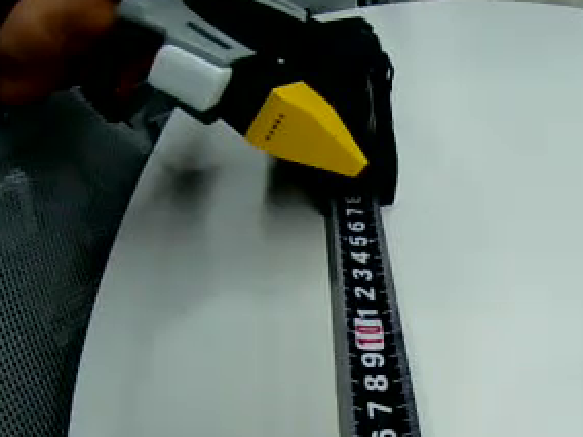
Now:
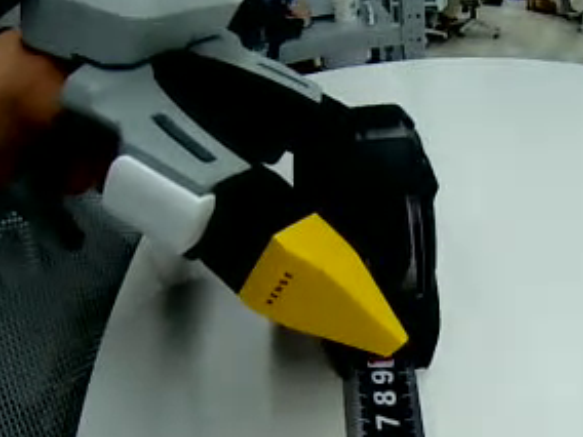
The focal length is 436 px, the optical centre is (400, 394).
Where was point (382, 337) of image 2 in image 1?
[349, 162]
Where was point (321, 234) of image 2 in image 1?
[306, 93]
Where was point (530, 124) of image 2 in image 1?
[497, 49]
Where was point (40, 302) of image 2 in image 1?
[67, 198]
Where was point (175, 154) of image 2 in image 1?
[204, 43]
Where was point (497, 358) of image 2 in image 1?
[455, 204]
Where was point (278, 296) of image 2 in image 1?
[274, 133]
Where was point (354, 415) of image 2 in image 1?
[336, 237]
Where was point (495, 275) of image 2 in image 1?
[456, 151]
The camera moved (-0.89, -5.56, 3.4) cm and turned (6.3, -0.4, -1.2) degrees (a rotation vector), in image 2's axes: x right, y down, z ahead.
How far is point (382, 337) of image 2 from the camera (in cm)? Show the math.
Same point in image 1: (349, 162)
Lens distortion: too large to triangulate
Estimated depth ≈ 12.7 cm
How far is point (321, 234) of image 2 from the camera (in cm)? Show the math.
Same point in image 1: (306, 93)
Lens distortion: too large to triangulate
Estimated depth ≈ 11.5 cm
